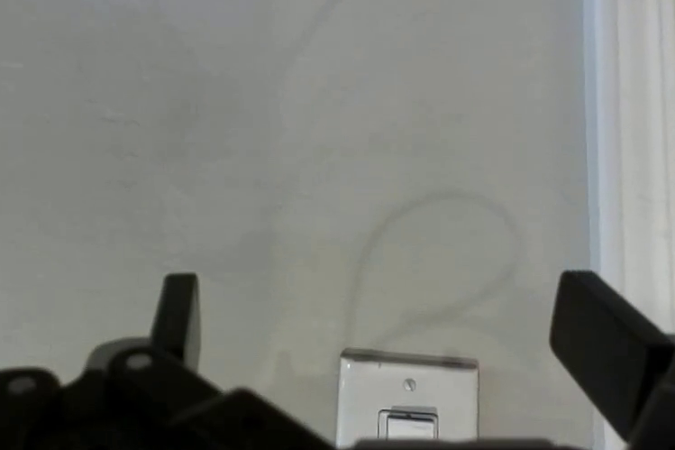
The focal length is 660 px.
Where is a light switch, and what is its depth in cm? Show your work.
Position in the image: (367, 395)
Edges: (337, 397), (478, 400)
Size in pixels = sqrt((478 - 337)^2 + (400 - 397)^2) = 141 px
True size ≈ 8.1 cm
Distance from the camera = focal length * true size / size in pixels = 660 * 8.1 / 141 = 37.9 cm
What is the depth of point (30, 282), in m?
0.404
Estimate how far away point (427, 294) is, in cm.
39.8
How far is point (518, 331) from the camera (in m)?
0.392
